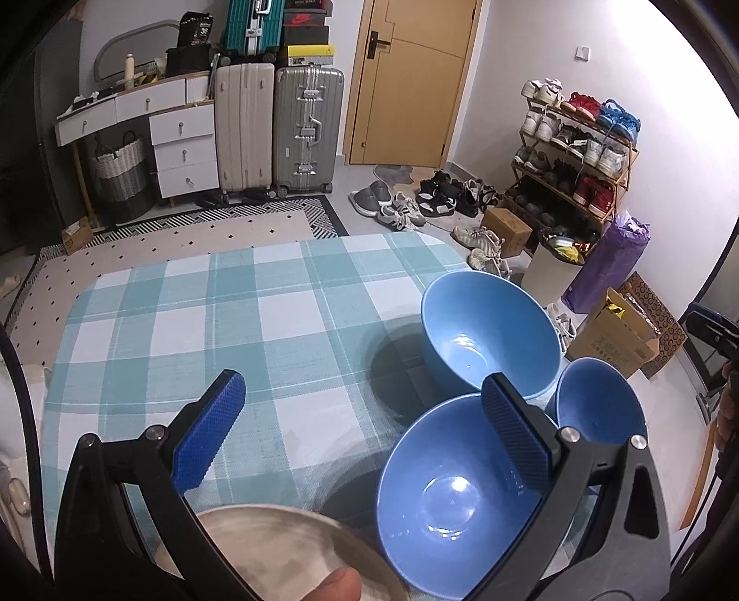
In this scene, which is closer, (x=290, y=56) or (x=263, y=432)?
(x=263, y=432)

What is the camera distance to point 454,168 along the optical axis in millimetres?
2868

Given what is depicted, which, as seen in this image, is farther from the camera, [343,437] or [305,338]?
[305,338]

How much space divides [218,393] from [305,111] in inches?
74.07

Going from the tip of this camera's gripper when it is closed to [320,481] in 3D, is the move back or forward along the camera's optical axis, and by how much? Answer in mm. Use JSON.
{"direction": "forward", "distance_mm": 139}

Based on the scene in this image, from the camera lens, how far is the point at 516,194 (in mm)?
1968

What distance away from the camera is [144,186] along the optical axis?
1.52 meters

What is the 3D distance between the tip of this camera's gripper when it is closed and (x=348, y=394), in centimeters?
25.0

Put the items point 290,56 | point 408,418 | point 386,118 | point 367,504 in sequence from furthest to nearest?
point 386,118 → point 290,56 → point 408,418 → point 367,504

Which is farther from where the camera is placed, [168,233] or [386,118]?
[386,118]

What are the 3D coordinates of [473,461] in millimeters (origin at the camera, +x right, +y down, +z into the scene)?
(129, 196, 262)

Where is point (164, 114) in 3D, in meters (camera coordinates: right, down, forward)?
(-1.205, -1.074, 1.168)

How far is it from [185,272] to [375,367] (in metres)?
0.39

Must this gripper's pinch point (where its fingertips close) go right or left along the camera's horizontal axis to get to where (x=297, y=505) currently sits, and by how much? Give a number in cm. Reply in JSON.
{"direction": "left", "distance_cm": 7.1}

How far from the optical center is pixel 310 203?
1.89 metres

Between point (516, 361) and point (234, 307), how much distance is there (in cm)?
45.3

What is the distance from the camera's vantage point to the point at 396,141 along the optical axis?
8.371ft

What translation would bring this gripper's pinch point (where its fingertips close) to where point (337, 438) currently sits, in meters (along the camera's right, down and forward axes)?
(-0.028, 0.147, 0.181)

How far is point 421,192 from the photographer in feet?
7.19

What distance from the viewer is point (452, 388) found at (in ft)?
0.96

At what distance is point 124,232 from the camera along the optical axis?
145.4 centimetres

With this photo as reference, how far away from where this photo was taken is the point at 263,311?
1.432 feet

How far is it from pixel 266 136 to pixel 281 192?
0.44 meters

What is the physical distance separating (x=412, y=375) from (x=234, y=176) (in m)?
1.82

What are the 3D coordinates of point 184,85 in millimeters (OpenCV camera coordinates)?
(-1059, -1221, 1110)

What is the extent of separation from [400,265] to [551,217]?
5.378 ft

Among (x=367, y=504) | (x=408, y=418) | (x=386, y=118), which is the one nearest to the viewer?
(x=367, y=504)
